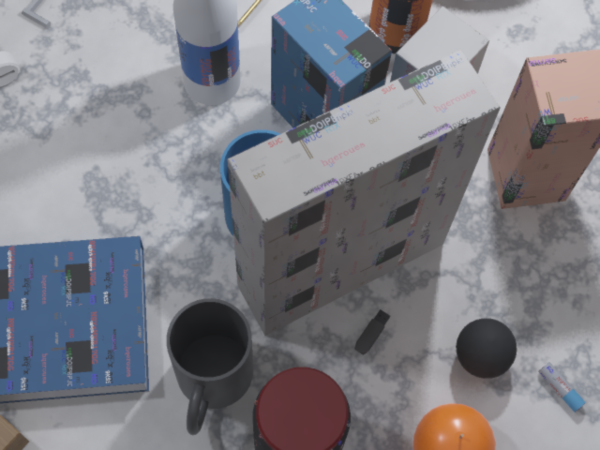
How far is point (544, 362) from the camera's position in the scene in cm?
103.0

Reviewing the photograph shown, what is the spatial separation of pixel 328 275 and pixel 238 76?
26.4cm

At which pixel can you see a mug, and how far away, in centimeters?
(210, 352), 102.1 centimeters

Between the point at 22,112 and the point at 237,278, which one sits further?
the point at 22,112

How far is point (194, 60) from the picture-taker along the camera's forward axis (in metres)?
1.046

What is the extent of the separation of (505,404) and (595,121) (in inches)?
10.98

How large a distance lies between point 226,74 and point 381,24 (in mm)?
172

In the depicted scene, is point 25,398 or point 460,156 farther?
point 25,398

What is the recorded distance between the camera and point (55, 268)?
1.018 metres

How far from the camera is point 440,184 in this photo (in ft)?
2.940

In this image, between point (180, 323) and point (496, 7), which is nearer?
point (180, 323)

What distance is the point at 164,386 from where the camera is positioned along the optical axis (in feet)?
3.318

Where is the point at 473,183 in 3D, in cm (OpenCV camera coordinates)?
(17.7, -4.3, 109.9)

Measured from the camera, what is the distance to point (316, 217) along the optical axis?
814 mm

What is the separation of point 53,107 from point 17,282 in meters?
0.207

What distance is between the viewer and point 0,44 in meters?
1.145

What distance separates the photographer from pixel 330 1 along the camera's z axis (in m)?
0.980

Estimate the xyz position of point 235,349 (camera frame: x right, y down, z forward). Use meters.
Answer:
(-0.061, 0.118, 1.023)
